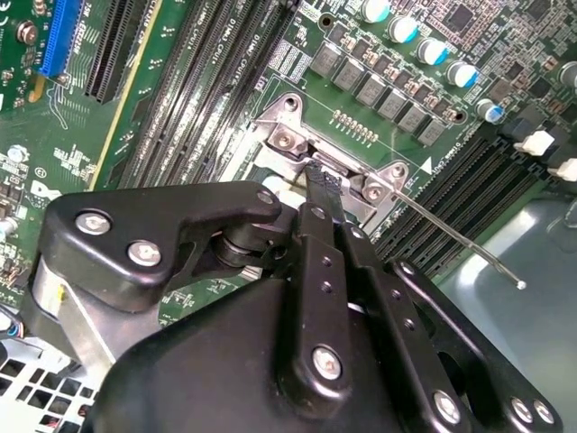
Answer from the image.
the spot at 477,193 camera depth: 16.2 cm.
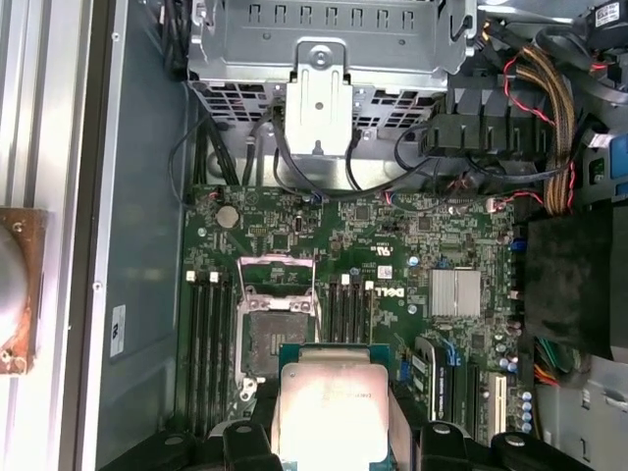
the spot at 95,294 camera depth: 20.5 cm.
